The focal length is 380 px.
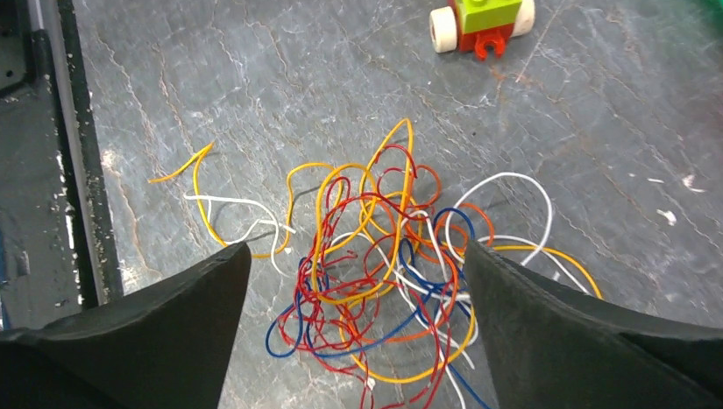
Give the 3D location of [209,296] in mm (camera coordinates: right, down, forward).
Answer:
(-44, 27, 110)

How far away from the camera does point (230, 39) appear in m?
0.29

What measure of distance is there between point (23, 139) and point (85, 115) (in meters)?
0.06

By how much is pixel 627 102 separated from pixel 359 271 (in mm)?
202

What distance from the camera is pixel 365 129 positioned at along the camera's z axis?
263 mm

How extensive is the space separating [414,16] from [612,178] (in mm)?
172

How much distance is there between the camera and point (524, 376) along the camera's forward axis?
0.10m

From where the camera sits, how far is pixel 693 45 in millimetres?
240

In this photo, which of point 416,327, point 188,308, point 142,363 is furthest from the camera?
point 416,327

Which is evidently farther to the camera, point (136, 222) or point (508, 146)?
point (136, 222)

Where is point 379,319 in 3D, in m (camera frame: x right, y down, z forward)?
(0.011, 0.072, 0.237)

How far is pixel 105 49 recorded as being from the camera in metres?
0.31

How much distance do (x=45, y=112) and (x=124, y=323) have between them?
1.089 ft

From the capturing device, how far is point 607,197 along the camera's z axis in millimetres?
230

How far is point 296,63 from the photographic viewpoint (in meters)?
0.28

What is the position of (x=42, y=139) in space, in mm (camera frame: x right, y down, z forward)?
(-258, -52, 302)

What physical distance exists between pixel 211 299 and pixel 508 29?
230mm

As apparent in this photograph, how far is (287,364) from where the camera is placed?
0.24 meters

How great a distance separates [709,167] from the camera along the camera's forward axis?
0.23 meters

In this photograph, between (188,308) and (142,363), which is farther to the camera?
(188,308)

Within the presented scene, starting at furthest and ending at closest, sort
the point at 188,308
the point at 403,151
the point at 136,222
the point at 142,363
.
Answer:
the point at 136,222
the point at 403,151
the point at 188,308
the point at 142,363

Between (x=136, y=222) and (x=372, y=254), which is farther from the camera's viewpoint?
(x=136, y=222)

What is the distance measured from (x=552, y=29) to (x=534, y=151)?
88 millimetres
